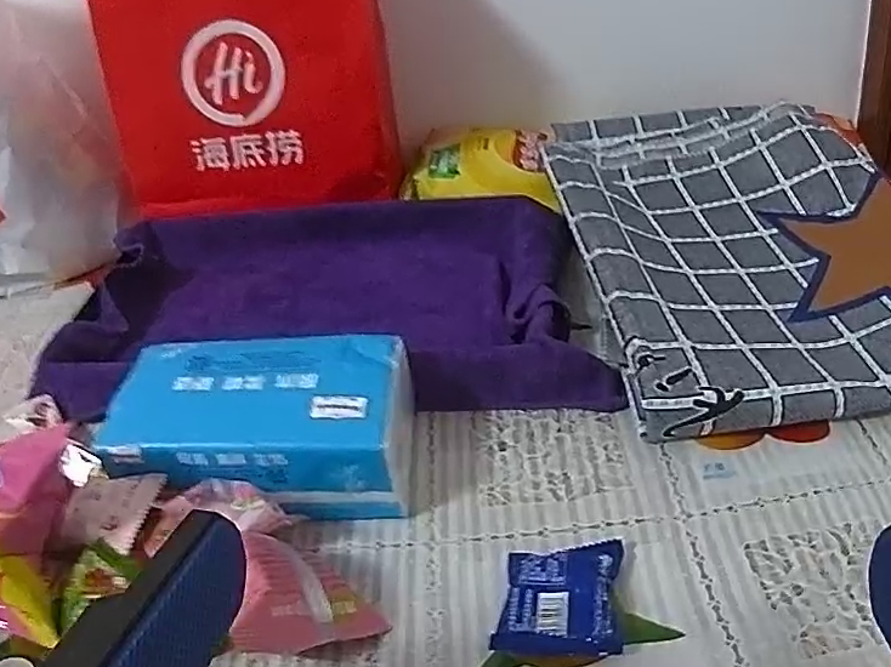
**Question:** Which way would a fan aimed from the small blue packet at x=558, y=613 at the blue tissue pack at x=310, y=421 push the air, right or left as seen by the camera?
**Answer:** left

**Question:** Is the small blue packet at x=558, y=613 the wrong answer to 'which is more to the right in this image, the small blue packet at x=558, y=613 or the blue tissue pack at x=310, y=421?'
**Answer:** no

